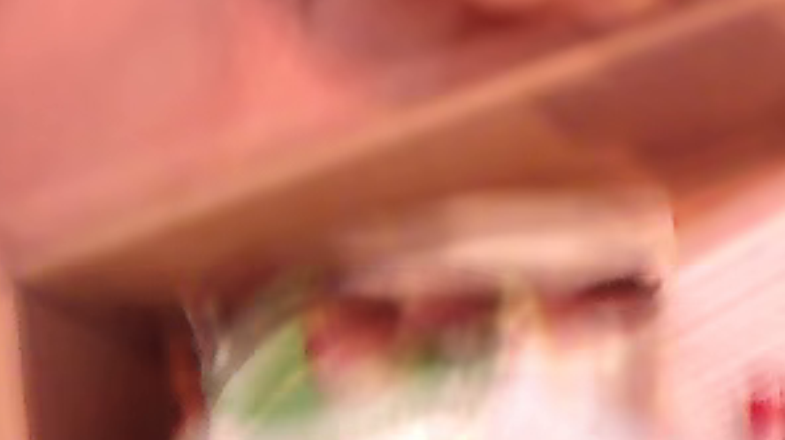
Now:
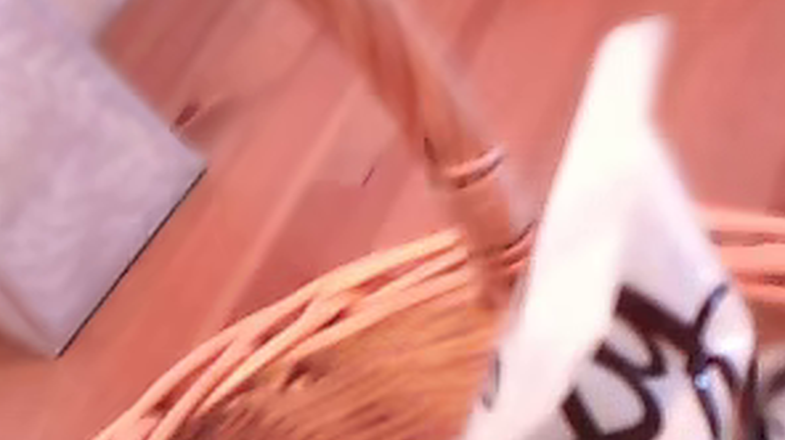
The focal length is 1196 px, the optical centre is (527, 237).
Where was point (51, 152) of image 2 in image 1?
out of view
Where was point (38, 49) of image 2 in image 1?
out of view
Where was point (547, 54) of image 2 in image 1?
out of view
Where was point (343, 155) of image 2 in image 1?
out of view
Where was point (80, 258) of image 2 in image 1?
out of view
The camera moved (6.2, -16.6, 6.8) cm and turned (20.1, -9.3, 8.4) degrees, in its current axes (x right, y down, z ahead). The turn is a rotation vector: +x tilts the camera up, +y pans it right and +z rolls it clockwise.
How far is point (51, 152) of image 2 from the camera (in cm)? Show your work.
Same point in image 1: out of view, so can't triangulate
Depth by eye ≈ 43.6 cm
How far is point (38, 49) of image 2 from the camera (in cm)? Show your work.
Same point in image 1: out of view, so can't triangulate
Depth by eye ≈ 42.4 cm
